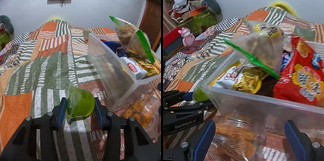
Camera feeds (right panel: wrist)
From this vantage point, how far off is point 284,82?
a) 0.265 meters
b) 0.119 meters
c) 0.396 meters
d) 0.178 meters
b

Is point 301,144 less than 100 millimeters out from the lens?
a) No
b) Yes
b

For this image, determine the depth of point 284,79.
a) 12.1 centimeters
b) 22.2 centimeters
a

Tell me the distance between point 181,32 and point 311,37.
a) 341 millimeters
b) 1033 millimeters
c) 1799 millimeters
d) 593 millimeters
b

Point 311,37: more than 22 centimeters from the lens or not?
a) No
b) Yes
b

